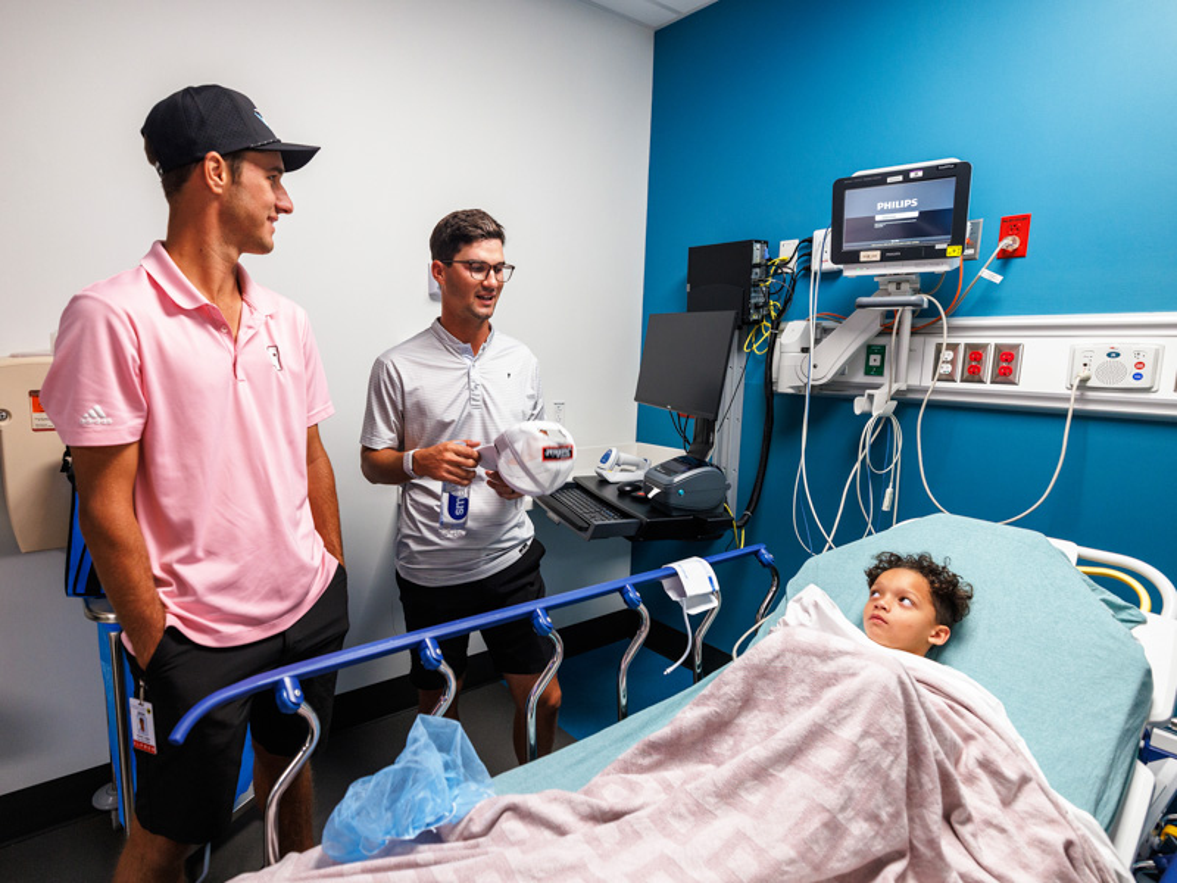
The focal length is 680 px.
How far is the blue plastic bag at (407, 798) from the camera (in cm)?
104.1
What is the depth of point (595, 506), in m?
2.37
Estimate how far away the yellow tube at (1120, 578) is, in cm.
156.0
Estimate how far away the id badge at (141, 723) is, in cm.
125.4
